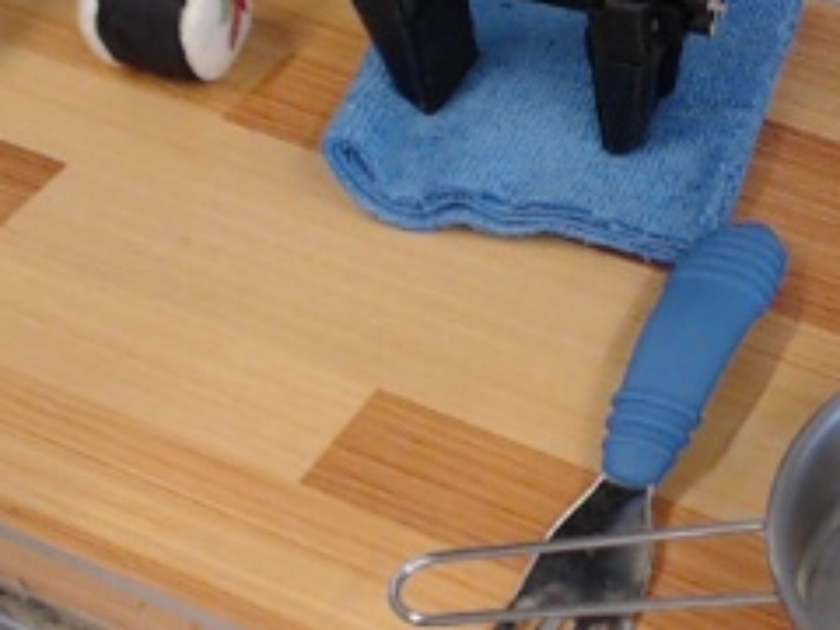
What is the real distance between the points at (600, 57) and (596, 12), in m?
0.01
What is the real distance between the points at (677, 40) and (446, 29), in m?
0.06
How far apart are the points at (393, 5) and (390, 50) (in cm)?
1.7
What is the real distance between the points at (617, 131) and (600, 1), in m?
0.04
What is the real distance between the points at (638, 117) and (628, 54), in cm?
2.1
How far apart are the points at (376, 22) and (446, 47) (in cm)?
2.5
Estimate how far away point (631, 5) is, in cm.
47.9
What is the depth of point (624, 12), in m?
0.48
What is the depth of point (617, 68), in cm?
49.3
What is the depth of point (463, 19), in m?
0.54
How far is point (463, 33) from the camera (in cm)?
54.0
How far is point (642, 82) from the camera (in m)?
0.49
